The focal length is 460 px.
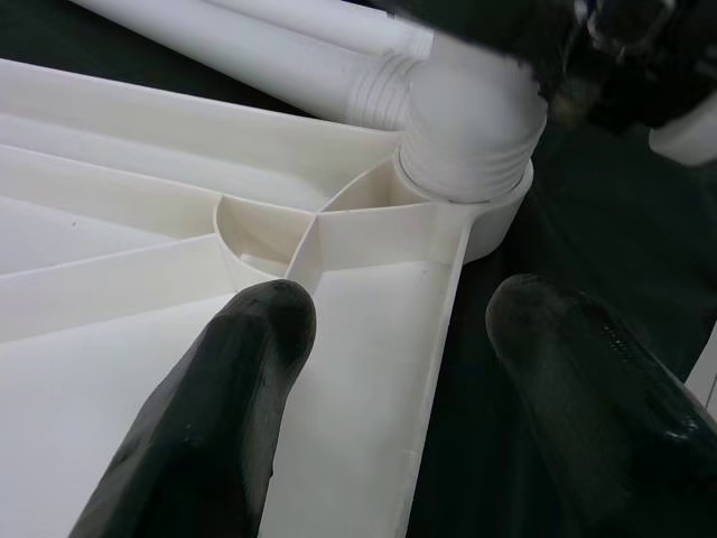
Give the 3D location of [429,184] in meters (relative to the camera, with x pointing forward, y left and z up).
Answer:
(0.188, -0.027, 0.034)

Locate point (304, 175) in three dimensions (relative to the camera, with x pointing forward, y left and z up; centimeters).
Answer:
(24.1, 3.2, 4.8)

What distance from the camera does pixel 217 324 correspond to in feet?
0.25

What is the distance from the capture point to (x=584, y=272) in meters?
0.23

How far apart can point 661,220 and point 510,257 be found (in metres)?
0.10

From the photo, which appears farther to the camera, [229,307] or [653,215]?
[653,215]

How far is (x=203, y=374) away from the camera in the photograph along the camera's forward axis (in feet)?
0.21

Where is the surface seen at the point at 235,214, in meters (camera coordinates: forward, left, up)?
(0.198, 0.056, 0.023)

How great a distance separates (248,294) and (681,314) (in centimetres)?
21.7

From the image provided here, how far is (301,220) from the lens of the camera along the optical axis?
18.9 centimetres

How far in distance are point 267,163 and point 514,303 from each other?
0.19 meters

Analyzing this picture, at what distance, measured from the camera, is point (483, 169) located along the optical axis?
0.18 meters

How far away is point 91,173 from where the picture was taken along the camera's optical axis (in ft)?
0.68

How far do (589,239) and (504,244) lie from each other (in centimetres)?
4.9

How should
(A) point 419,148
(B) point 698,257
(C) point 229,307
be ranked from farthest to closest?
(B) point 698,257 > (A) point 419,148 > (C) point 229,307

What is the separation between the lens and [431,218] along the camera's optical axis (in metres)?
0.19

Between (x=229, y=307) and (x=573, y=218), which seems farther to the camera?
(x=573, y=218)

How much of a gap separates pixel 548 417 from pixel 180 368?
59 millimetres

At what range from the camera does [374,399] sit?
0.17 meters

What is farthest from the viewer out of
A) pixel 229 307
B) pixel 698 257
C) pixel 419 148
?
pixel 698 257

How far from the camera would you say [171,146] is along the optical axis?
0.26 meters

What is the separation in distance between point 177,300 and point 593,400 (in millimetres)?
169
